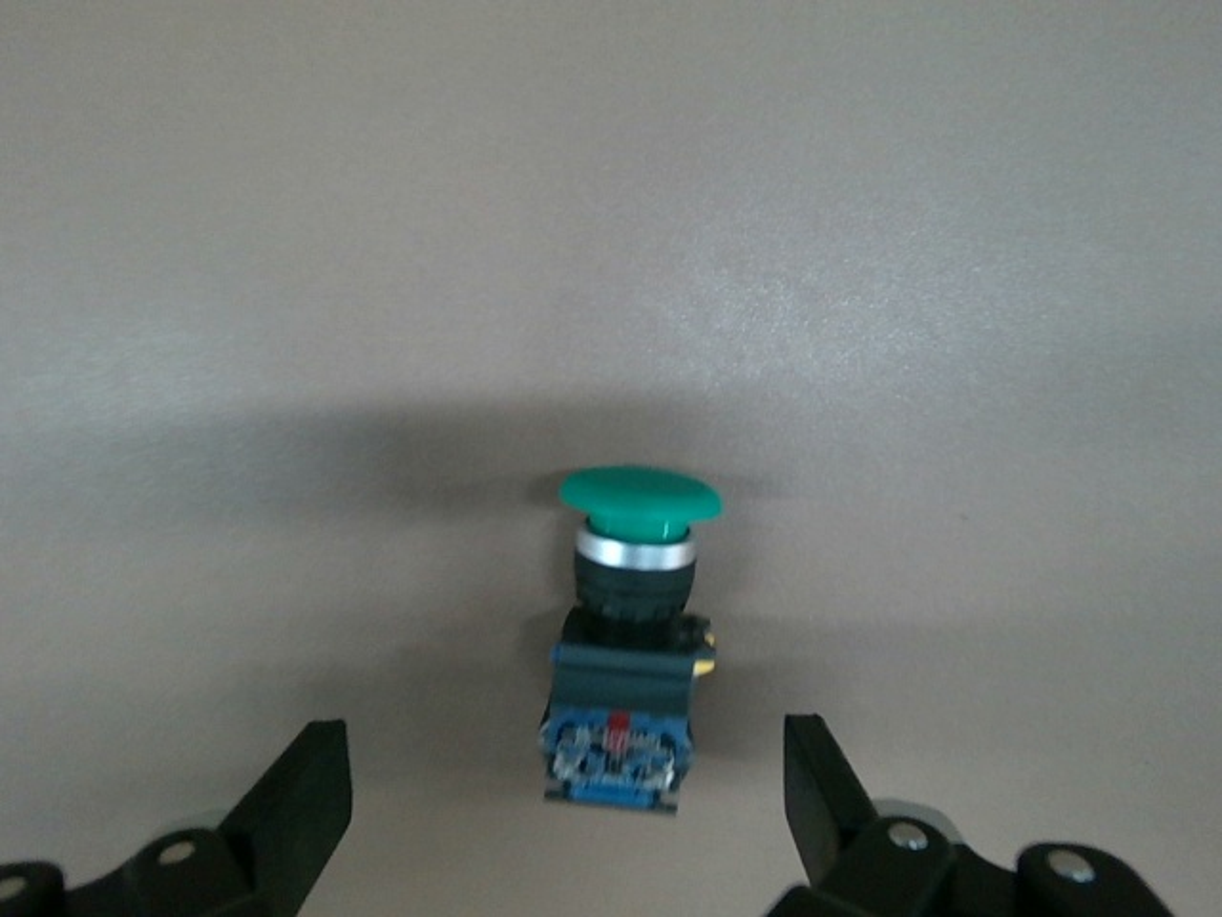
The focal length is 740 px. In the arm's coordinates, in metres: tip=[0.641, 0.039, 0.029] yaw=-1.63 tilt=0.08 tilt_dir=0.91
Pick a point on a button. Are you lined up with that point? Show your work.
Button: pixel (631, 629)
Going straight down, the gripper lands at: (572, 712)
Error right in the picture ≈ 0.014 m
Error up in the picture ≈ 0.019 m
Picture right, in the arm's axes = (cos(yaw), sin(yaw)) = (cos(-1.63), sin(-1.63)) = (-0.059, -0.998)
Picture up, in the arm's axes = (-sin(yaw), cos(yaw)) = (0.998, -0.059)
Move = error right × picture right + error up × picture up = 0.014 × (-0.059, -0.998) + 0.019 × (0.998, -0.059) = (0.018, -0.015) m
New position = tip + move = (0.641, 0.039) + (0.018, -0.015) = (0.659, 0.024) m
Distance to move = √(0.018² + (-0.015)²) = 0.023 m
Lined up (within 0.02 m)? 0.023 ≥ 0.02, so no
